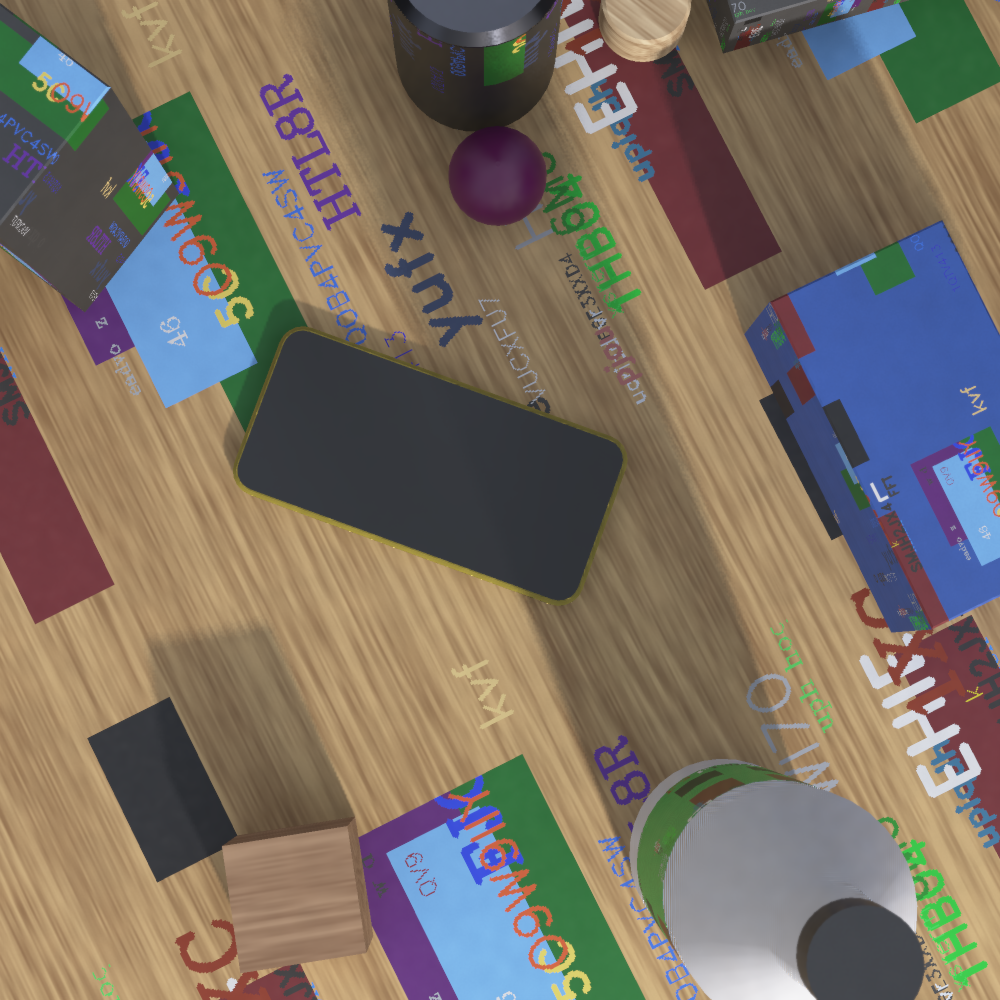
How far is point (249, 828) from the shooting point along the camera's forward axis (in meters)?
0.81

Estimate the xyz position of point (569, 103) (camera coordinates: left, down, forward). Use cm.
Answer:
(-2.9, -16.5, 83.3)

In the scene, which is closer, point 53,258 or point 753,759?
point 53,258

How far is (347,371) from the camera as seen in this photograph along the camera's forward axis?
0.81 meters

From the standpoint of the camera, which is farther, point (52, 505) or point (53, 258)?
point (52, 505)

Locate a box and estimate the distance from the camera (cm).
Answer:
[898,420], 74.7 cm

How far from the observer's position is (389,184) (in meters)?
0.83

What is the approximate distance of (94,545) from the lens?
0.82 m

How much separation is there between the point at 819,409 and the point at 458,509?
6.02 inches

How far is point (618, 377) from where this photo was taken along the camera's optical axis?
82.4cm

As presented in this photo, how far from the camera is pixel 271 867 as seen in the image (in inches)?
29.89

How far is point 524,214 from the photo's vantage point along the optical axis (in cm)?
80.6

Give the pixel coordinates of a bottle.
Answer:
(776, 887)

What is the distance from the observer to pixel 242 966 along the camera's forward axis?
2.481ft

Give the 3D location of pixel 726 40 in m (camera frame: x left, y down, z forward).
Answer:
(-0.093, -0.188, 0.820)

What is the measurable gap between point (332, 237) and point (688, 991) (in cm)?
33.8

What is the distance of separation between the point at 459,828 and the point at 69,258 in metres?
0.27

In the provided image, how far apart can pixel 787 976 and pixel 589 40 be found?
0.42 m

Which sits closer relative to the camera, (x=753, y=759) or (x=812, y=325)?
(x=812, y=325)
